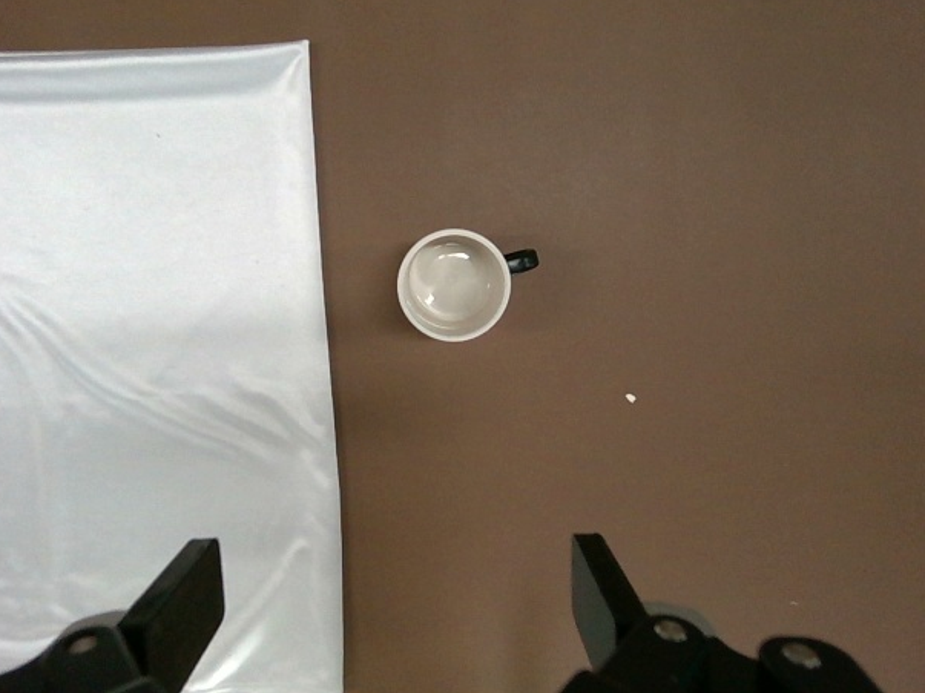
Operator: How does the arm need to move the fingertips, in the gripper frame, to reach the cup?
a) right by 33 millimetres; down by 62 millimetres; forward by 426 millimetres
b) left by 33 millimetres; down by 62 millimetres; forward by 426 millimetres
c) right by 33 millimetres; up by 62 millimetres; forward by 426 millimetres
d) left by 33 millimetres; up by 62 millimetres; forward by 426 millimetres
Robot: c
